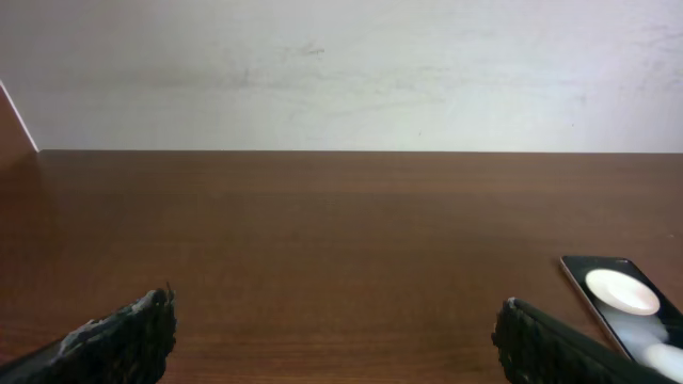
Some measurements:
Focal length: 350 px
1. Does the end effector have to travel left to line up with the phone?
nope
2. According to the camera on the gripper, do we move up or down to point at the phone?
Needs to go down.
3. Given the gripper's current pointing direction, how far ahead of the fingertips is the phone?
155mm more.
